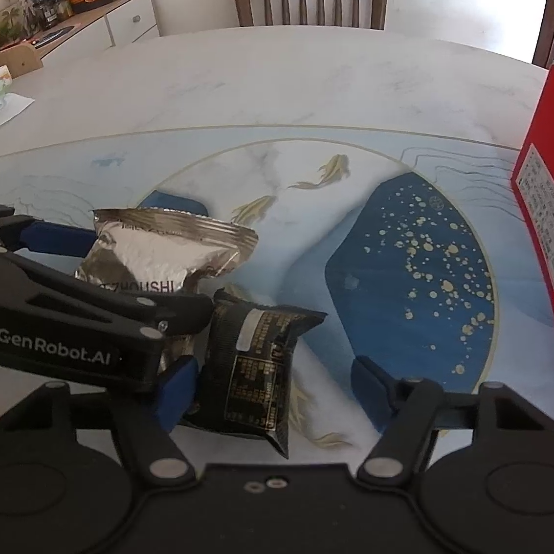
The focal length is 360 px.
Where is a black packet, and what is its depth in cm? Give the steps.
Pixel: (256, 365)
Edges: (235, 436), (269, 306)
Span in the image = √((269 − 235)² + (436 − 306)²) = 134 px
Real span ≈ 5.0 cm
Distance = focal length × real span ÷ span in the image = 360 × 5.0 ÷ 134 = 13.4 cm
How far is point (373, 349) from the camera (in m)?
0.174
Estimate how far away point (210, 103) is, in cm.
32.0
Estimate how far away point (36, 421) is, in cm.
6.8
